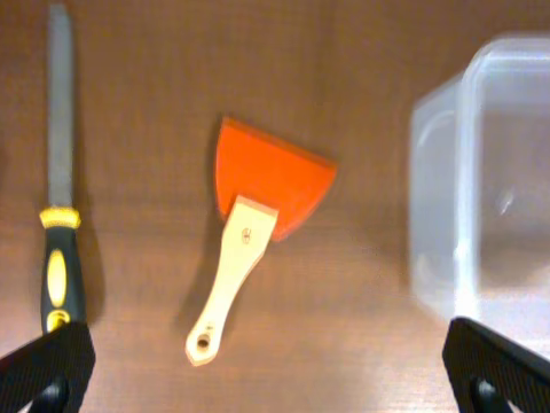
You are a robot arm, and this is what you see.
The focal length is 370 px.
**What's the approach-axis offset to the wooden handle seen at (251,221) from the fingertips?**
17.9 centimeters

**The wooden handle seen at (251,221) on the left side of the tool? Answer yes or no.**
yes

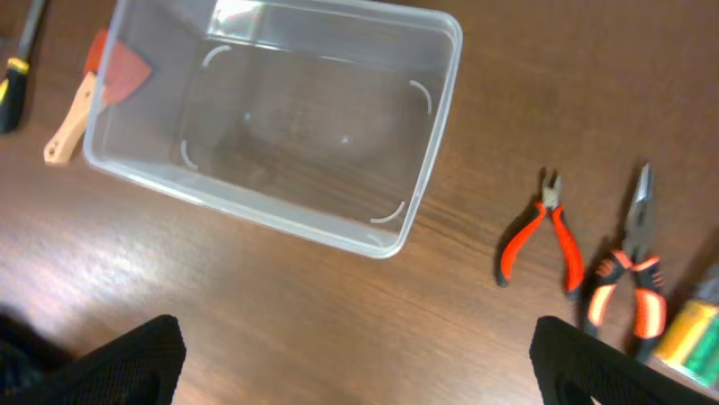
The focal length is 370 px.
**What's the approach-axis offset to the pliers seen at (633,259) from the fingertips?**
18.6 centimeters

**The pliers seen at (633,259) on the left side of the tool? Answer yes or no.**
no

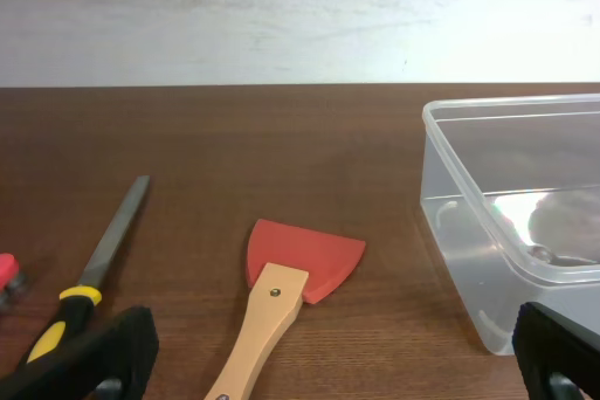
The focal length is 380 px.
**What's the approach-axis offset to the wooden handle seen at (275,298) from the fingertips?**
13.2 centimeters

**The wooden handle seen at (275,298) on the left side of the tool? Answer yes or no.**
yes

